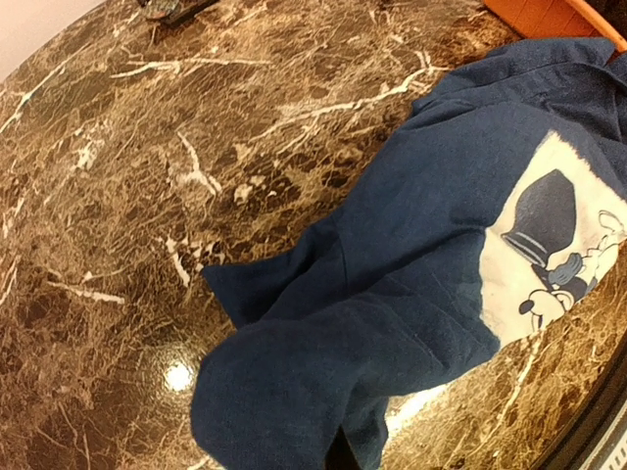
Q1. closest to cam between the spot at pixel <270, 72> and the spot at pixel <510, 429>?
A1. the spot at pixel <510, 429>

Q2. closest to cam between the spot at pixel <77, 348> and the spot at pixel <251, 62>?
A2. the spot at pixel <77, 348>

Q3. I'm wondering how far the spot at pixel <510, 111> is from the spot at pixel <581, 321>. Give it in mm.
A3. approximately 194 millimeters

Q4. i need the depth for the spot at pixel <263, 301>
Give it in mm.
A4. approximately 216 millimeters

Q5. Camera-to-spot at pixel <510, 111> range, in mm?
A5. approximately 193 millimeters

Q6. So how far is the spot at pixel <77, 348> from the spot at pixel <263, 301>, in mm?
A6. approximately 161 millimeters

